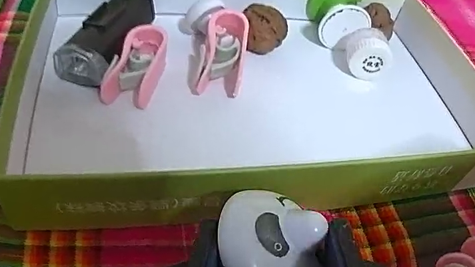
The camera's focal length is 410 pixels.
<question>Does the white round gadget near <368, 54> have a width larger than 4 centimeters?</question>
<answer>nope</answer>
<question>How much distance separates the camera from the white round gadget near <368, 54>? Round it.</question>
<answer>approx. 23 centimeters</answer>
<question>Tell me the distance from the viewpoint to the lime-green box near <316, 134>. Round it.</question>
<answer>approx. 20 centimeters</answer>
